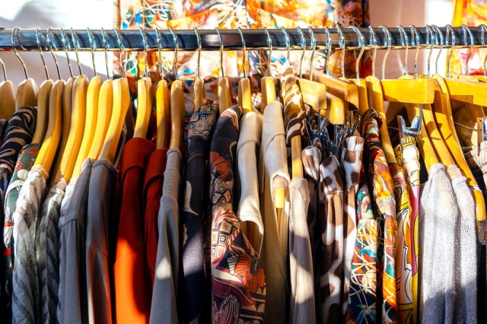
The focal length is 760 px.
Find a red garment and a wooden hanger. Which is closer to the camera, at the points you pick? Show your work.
Red garment: at (154, 206), depth: about 132.6 cm
Wooden hanger: at (52, 129), depth: about 149.3 cm
Comparison: 132.6 < 149.3
Answer: red garment
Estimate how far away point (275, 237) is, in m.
1.35
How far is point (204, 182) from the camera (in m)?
1.38
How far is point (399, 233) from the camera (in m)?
1.38
